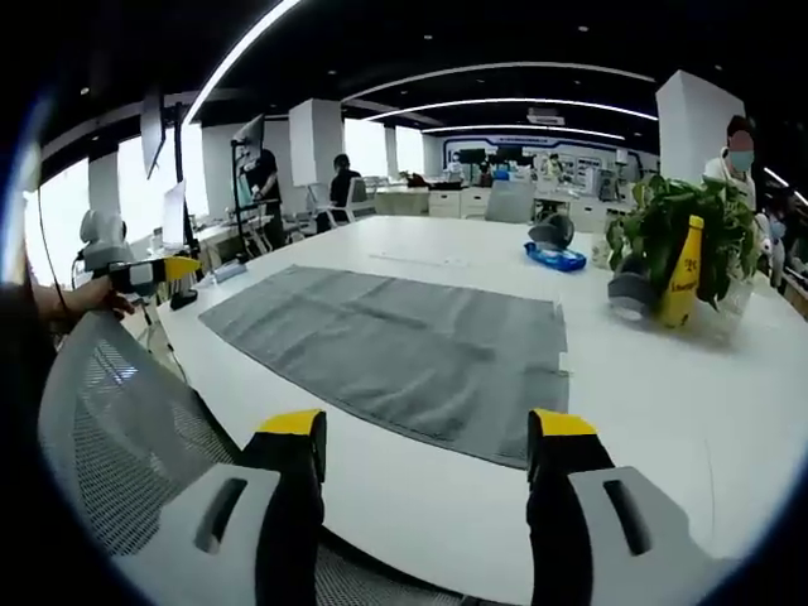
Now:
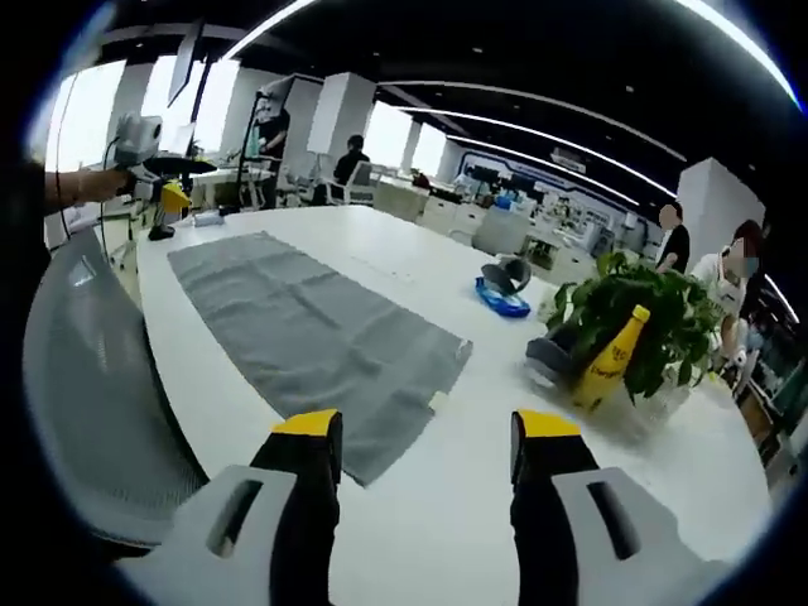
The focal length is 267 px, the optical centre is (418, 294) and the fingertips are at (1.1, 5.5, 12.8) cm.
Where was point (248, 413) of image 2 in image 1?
[387, 452]
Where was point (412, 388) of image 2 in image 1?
[534, 359]
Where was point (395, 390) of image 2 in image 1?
[522, 366]
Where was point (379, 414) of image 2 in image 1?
[521, 395]
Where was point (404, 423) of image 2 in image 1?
[549, 393]
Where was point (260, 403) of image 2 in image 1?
[392, 436]
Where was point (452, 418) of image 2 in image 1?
[585, 373]
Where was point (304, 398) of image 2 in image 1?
[437, 410]
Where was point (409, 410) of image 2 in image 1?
[546, 380]
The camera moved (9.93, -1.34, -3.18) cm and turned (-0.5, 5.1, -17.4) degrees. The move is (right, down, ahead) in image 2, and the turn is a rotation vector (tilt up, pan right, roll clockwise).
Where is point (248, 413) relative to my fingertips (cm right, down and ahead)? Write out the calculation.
In image 1: (387, 452)
Lens distortion: too large to triangulate
Depth ≈ 24.0 cm
Right of the camera ≈ -19.8 cm
Down from the camera ≈ 13.9 cm
From the fingertips = (right, down, depth) − fingertips = (-19.8, 13.9, 24.0) − (1.1, 5.5, 12.8) = (-20.9, 8.4, 11.2) cm
Would the fingertips close on that exact spot? no
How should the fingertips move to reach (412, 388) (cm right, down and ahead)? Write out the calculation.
In image 1: (534, 359)
Lens distortion: too large to triangulate
Depth ≈ 36.2 cm
Right of the camera ≈ -1.0 cm
Down from the camera ≈ 13.3 cm
From the fingertips = (right, down, depth) − fingertips = (-1.0, 13.3, 36.2) − (1.1, 5.5, 12.8) = (-2.1, 7.8, 23.4) cm
Would the fingertips close on that exact spot? no
